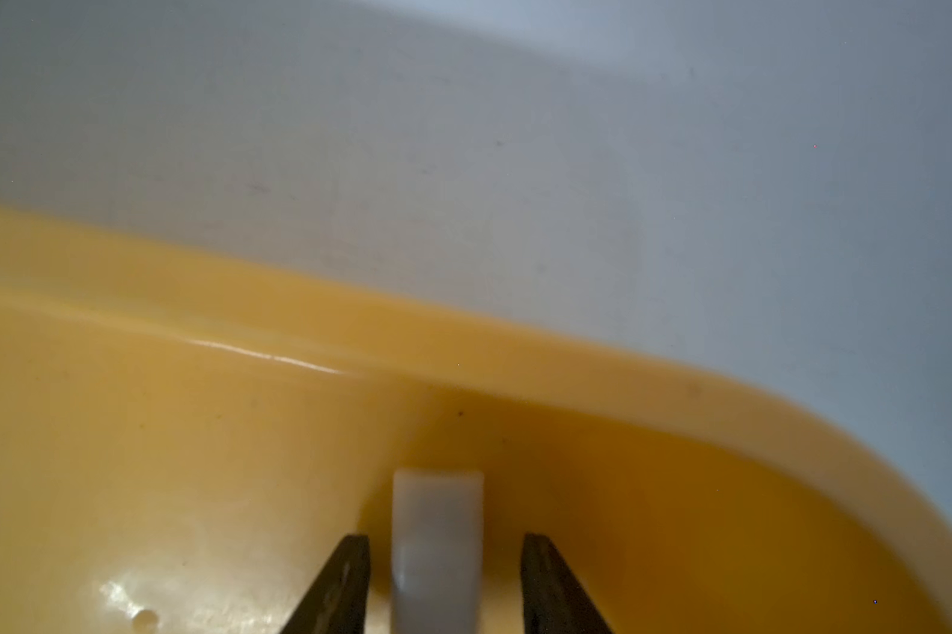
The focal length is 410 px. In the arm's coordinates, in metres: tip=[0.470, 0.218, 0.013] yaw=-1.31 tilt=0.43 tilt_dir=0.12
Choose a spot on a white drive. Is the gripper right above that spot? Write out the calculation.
White drive: at (436, 593)
Spot straight below the gripper: (436, 559)
Offset right in the image ≈ -0.001 m
Offset up in the image ≈ -0.003 m
Image right, in the arm's axes = (cos(yaw), sin(yaw)) = (cos(-1.31), sin(-1.31)) = (0.258, -0.966)
Image up, in the arm's axes = (-sin(yaw), cos(yaw)) = (0.966, 0.258)
Move = offset right × image right + offset up × image up = -0.001 × (0.258, -0.966) + (-0.003) × (0.966, 0.258) = (-0.003, 0.000) m
Goal = tip + move = (0.470, 0.218) + (-0.003, 0.000) = (0.467, 0.218) m
Length of the move = √((-0.003)² + 0.000²) = 0.003 m
Lined up (within 0.02 m)? 0.003 < 0.02, so yes
